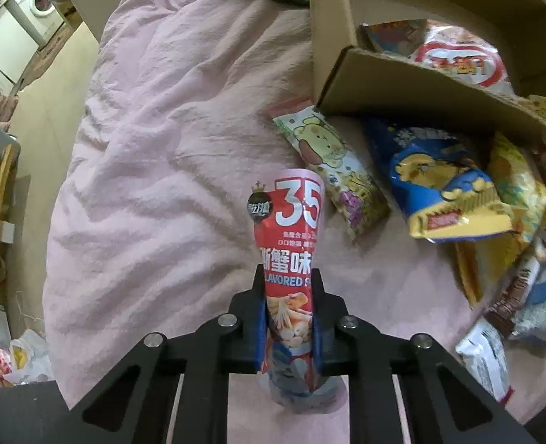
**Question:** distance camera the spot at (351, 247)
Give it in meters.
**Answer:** approximately 0.132m

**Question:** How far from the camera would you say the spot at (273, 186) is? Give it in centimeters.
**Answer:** approximately 9.1cm

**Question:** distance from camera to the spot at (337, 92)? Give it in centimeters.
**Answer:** approximately 11.0cm

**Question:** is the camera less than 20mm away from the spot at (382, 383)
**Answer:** no

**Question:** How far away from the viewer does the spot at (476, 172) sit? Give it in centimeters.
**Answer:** approximately 9.0cm

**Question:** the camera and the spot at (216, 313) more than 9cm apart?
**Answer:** yes

